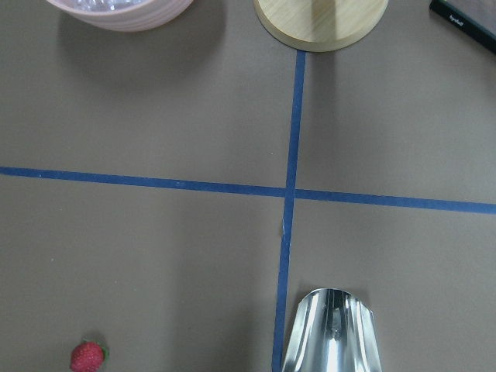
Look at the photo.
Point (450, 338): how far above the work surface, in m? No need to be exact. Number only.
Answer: 0.00
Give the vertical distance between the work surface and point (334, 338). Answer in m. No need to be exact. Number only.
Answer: 0.02
